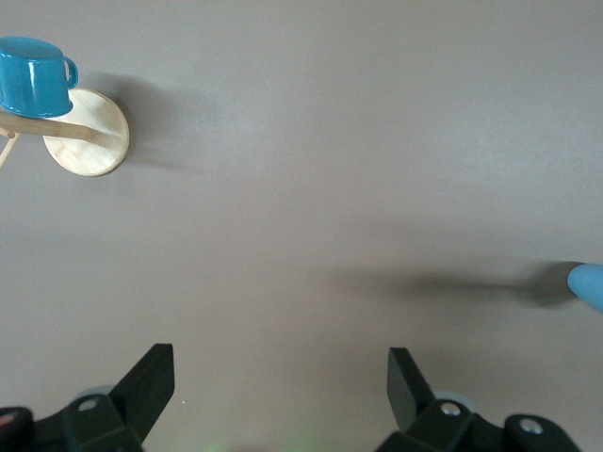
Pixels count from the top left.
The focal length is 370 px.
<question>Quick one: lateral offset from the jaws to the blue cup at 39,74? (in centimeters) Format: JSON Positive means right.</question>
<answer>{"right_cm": -29.0}</answer>
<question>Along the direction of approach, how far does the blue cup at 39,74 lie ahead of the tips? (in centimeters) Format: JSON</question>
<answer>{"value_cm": 26.5}</answer>
